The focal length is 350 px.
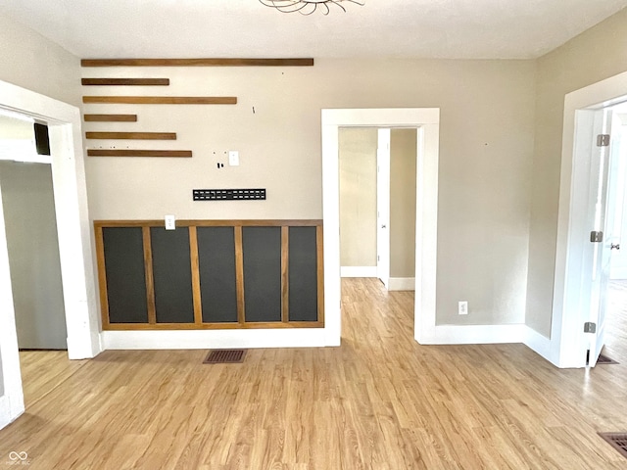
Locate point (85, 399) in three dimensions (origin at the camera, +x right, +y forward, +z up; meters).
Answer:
(-1.57, 2.39, -1.13)

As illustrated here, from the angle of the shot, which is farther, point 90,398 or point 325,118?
point 325,118

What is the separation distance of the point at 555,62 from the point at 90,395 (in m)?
4.27

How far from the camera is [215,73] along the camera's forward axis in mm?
2891

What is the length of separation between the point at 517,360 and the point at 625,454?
104cm

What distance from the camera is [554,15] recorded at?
2.20m

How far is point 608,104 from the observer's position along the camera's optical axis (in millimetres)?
2326

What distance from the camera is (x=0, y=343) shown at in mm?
2121

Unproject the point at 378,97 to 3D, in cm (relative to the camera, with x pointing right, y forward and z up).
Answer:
(55, 292, 116)

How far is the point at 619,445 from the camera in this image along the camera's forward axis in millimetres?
1891

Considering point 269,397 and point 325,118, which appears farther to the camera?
point 325,118

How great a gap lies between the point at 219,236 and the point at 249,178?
0.57 metres

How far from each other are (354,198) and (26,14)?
432 cm

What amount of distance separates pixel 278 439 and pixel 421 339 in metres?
1.70

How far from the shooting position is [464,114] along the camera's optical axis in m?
2.95

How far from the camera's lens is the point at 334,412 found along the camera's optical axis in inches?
86.6

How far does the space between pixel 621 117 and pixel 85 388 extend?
7391 mm

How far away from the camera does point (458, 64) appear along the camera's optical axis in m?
2.91

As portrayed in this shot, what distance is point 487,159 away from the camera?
300 centimetres

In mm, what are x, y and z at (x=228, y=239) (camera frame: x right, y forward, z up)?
(-748, 3057, -39)

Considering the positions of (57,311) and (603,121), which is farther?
(57,311)
